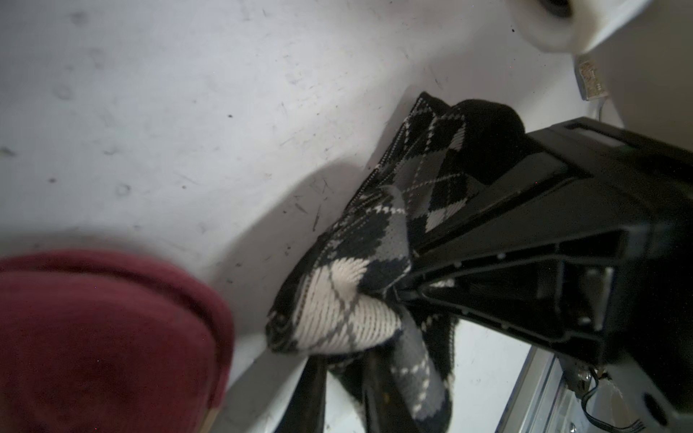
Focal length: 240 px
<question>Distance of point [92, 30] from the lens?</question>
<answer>7.1 cm</answer>
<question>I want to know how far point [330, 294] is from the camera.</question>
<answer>7.7 cm</answer>
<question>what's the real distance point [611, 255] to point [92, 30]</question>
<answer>16.0 cm</answer>
